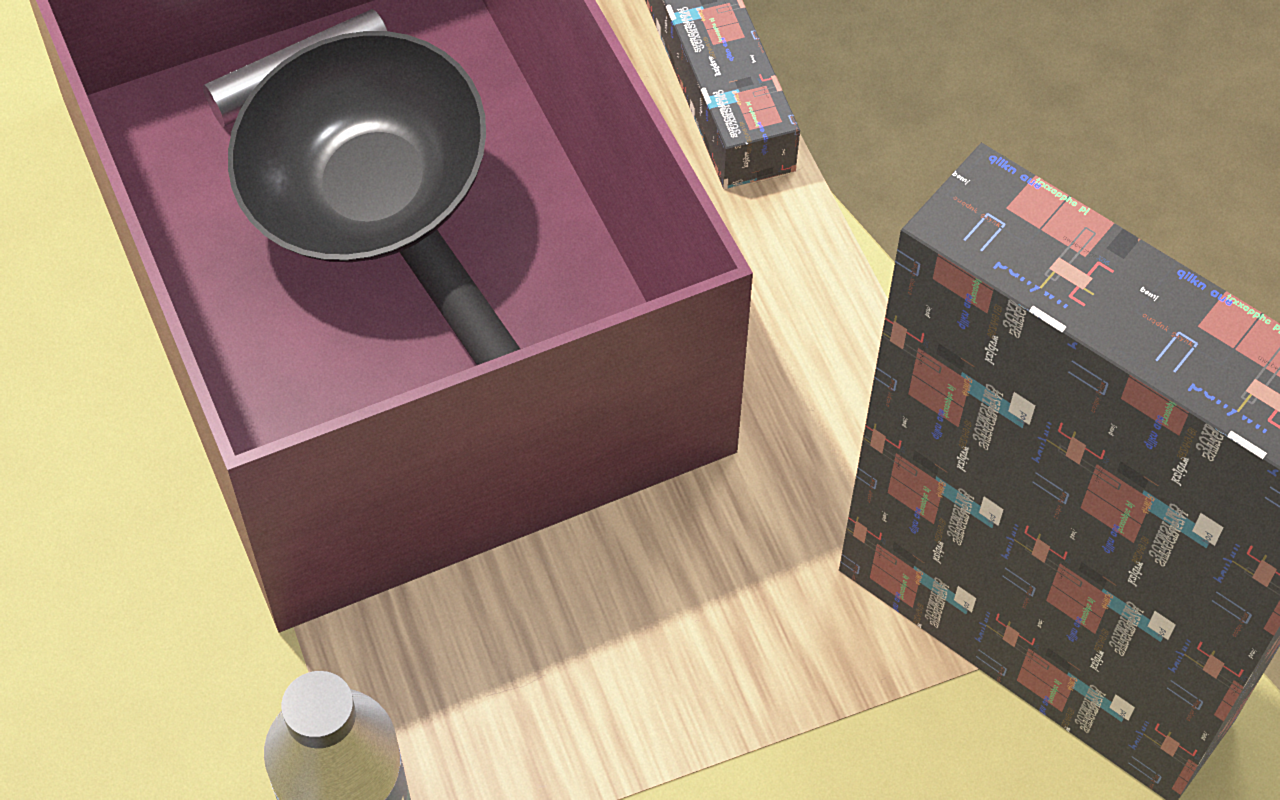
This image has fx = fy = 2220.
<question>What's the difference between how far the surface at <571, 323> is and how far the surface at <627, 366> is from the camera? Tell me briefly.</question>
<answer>Close to 163 mm.</answer>
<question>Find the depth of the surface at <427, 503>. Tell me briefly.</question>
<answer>It's about 1089 mm away.</answer>
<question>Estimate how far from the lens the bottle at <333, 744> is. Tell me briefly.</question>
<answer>About 939 mm.</answer>
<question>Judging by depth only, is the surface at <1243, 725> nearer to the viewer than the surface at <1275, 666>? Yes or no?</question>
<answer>Yes.</answer>
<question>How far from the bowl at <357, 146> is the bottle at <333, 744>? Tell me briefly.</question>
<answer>Somewhere around 425 mm.</answer>
